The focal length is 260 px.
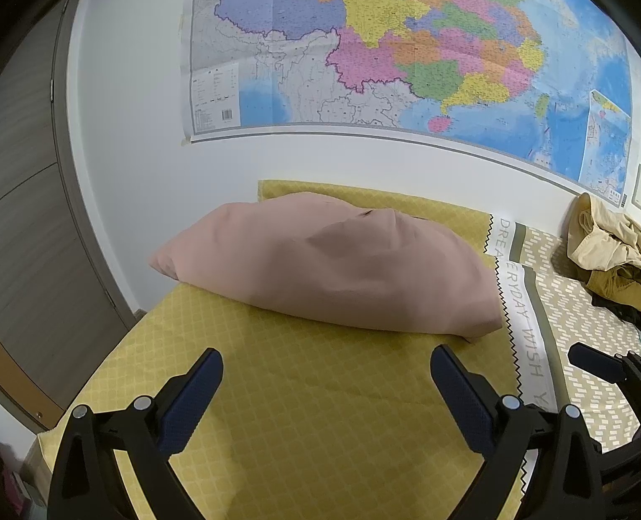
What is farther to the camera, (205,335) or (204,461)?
(205,335)

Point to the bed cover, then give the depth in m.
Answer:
(316, 407), 0.173 m

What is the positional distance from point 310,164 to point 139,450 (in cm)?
45.1

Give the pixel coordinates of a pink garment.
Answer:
(325,265)

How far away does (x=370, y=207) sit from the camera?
0.42 meters

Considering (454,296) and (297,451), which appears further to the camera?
(454,296)

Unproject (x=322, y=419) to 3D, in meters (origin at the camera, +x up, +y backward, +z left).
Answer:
(-0.117, -0.164, -0.001)

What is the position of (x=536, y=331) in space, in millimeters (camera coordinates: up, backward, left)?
(-78, -214, -250)

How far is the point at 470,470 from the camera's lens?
11.8 centimetres

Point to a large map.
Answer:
[407,60]

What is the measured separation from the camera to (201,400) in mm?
82

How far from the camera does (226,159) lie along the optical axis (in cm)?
47.4

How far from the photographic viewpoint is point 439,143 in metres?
0.34

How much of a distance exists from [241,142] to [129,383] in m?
0.43

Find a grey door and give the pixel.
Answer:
(32,223)

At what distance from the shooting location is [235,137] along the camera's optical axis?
0.44 meters

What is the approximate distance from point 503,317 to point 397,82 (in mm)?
353

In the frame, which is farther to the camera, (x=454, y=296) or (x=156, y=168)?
(x=156, y=168)

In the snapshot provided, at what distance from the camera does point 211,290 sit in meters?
0.28

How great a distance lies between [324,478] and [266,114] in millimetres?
494

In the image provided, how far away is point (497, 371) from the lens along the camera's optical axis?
18.9 centimetres
